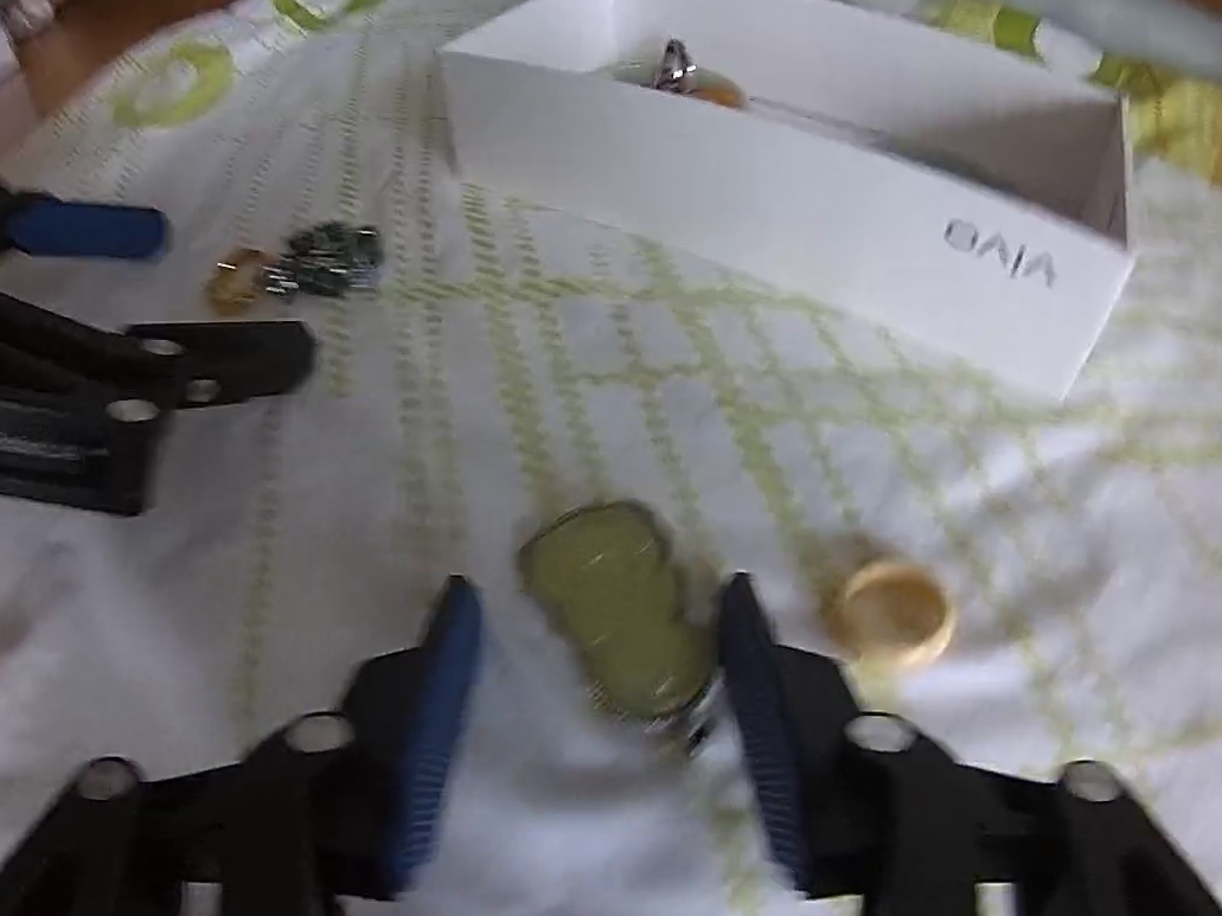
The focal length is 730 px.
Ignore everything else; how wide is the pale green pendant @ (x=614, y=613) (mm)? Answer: 24
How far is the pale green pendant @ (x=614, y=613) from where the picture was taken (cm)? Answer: 12.1
